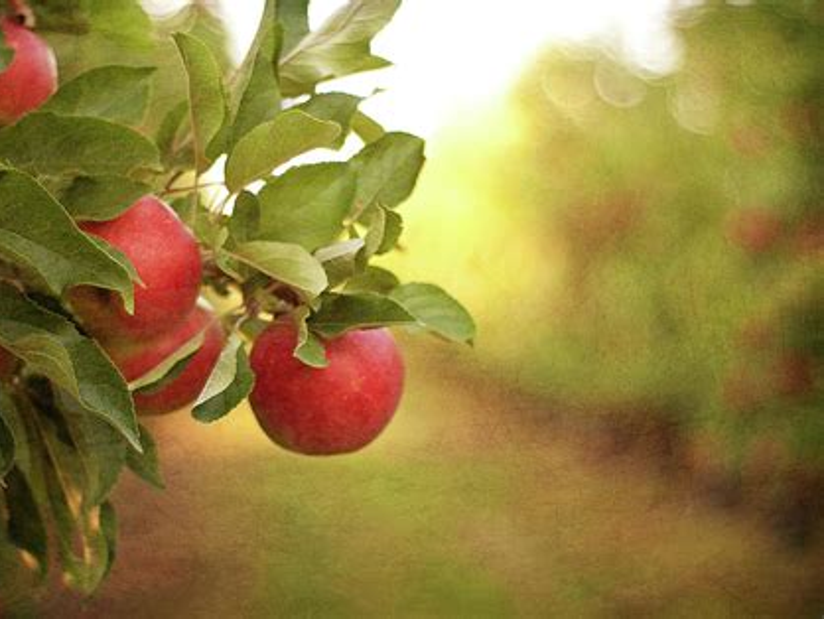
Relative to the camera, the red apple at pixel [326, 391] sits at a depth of 35.8 inches.
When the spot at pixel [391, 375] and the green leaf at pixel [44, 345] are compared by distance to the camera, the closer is the green leaf at pixel [44, 345].
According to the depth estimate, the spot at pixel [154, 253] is 33.4 inches from the camera.
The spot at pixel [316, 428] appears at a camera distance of 36.2 inches.
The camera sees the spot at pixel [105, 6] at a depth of 39.6 inches.
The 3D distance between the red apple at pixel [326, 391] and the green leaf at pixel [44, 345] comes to 6.9 inches.
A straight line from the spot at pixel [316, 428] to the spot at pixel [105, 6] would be 10.4 inches long.
